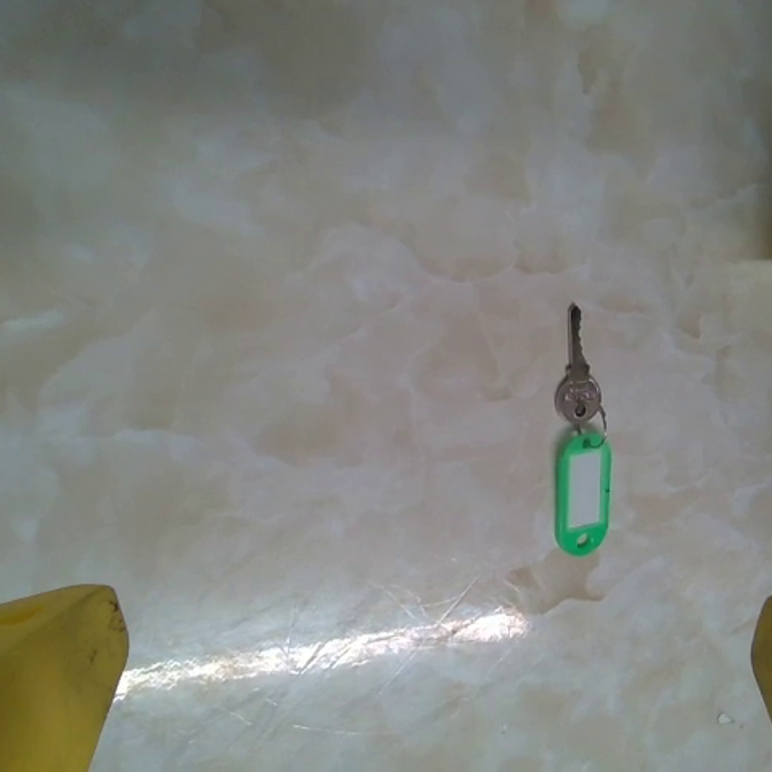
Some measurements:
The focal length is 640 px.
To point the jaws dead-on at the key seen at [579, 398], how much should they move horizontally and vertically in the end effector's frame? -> Right by 5.1 cm, down by 3.2 cm.
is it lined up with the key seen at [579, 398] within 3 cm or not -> No.
